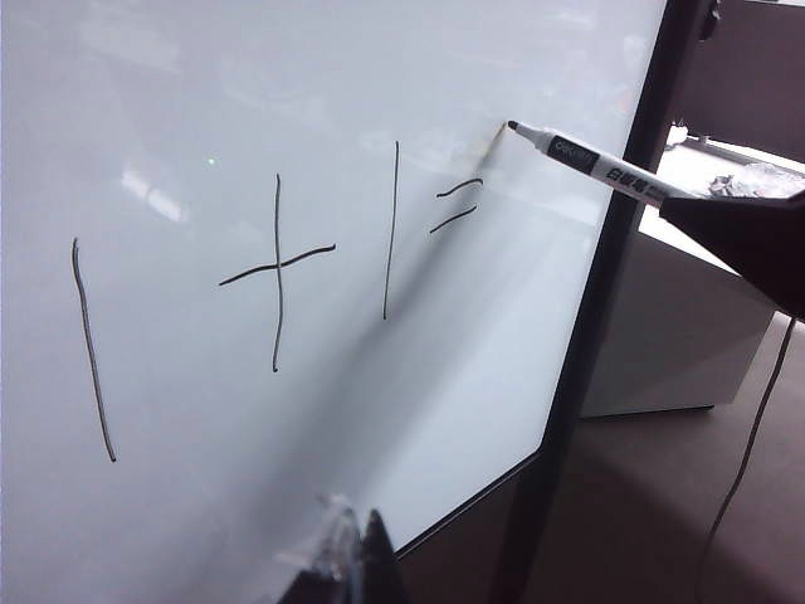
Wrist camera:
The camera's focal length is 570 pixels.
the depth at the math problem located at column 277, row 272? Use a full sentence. The camera's distance to the math problem located at column 277, row 272 comes out to 27.9cm.
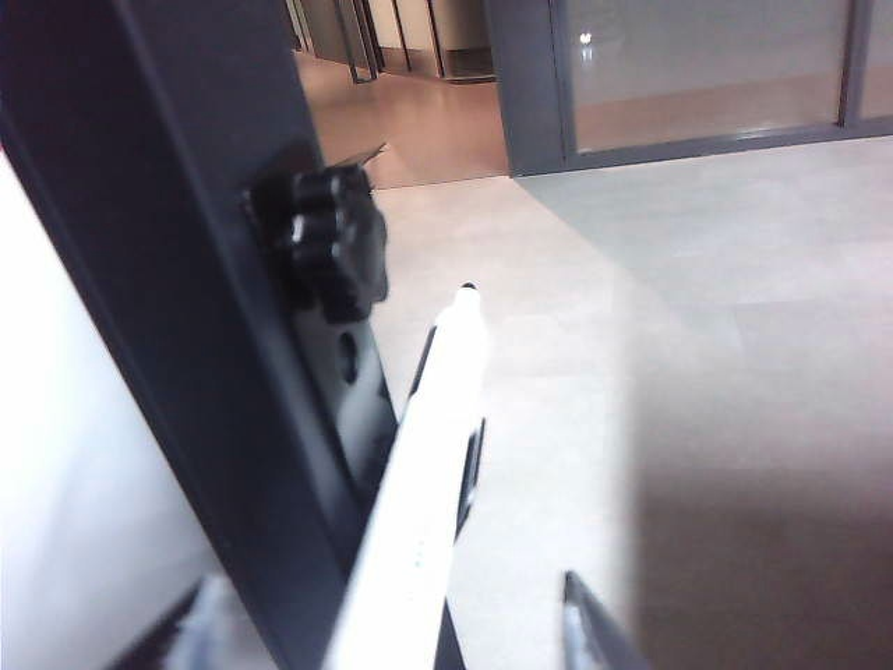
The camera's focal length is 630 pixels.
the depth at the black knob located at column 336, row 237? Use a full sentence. The camera's distance to the black knob located at column 336, row 237 comes out to 8.6cm.
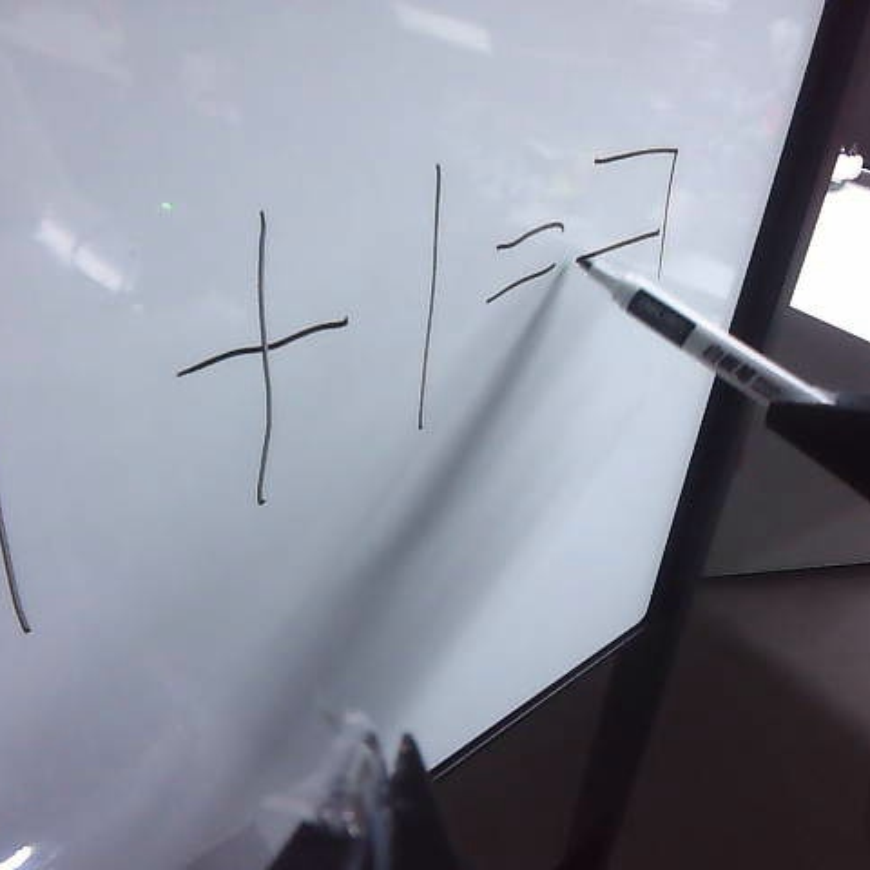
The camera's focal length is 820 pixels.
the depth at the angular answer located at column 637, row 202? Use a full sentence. The camera's distance to the angular answer located at column 637, row 202 comes out to 37.8cm.
